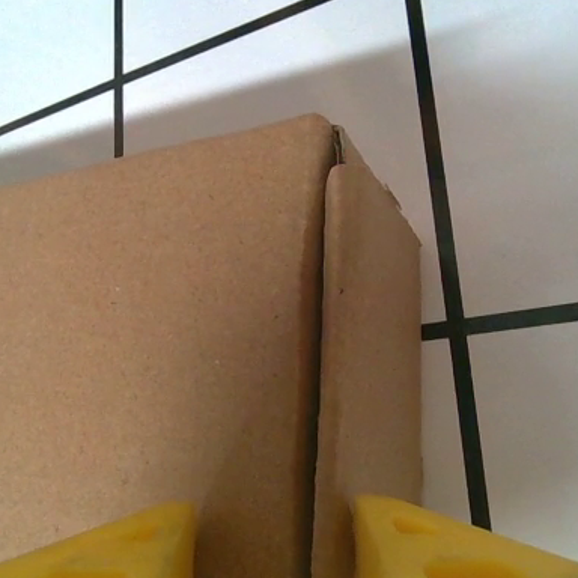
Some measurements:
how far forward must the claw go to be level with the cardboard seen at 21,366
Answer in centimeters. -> The cardboard seen at 21,366: 3.6 cm.
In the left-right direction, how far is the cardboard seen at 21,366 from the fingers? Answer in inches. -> Just about 2.0 in left.
